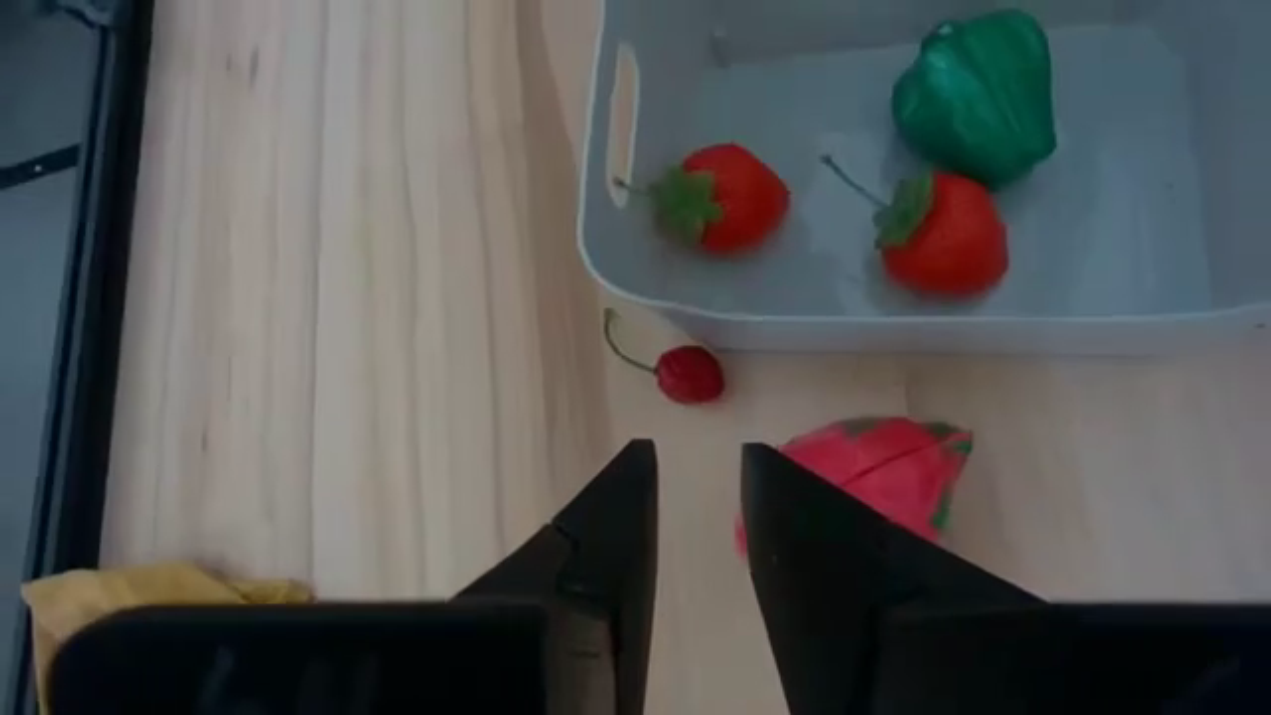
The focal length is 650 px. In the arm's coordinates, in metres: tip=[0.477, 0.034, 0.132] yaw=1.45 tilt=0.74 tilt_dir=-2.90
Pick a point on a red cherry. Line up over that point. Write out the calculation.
Red cherry: pixel (690, 374)
Where the gripper would land: (784, 531)
Offset right in the picture ≈ -0.029 m
Offset up in the picture ≈ 0.056 m
Picture right, in the arm's axes = (cos(yaw), sin(yaw)) = (cos(1.45), sin(1.45)) = (0.121, 0.993)
Picture up, in the arm's axes = (-sin(yaw), cos(yaw)) = (-0.993, 0.121)
Move = offset right · picture right + offset up · picture up = -0.029 · (0.121, 0.993) + 0.056 · (-0.993, 0.121) = (-0.059, -0.022) m
Target = tip + move = (0.477, 0.034) + (-0.059, -0.022) = (0.418, 0.012) m
Length of the move = √((-0.059)² + (-0.022)²) = 0.063 m
Lined up before moving (within 0.02 m)? 0.063 ≥ 0.02, so no
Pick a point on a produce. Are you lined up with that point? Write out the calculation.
Produce: pixel (974, 102)
Where the gripper would land: (784, 531)
Offset right in the picture ≈ 0.074 m
Offset up in the picture ≈ 0.125 m
Picture right, in the arm's axes = (cos(yaw), sin(yaw)) = (cos(1.45), sin(1.45)) = (0.121, 0.993)
Picture up, in the arm's axes = (-sin(yaw), cos(yaw)) = (-0.993, 0.121)
Move = offset right · picture right + offset up · picture up = 0.074 · (0.121, 0.993) + 0.125 · (-0.993, 0.121) = (-0.115, 0.089) m
Target = tip + move = (0.477, 0.034) + (-0.115, 0.089) = (0.362, 0.123) m
Length of the move = √((-0.115)² + 0.089²) = 0.145 m
Lined up (within 0.02 m)? 0.145 ≥ 0.02, so no
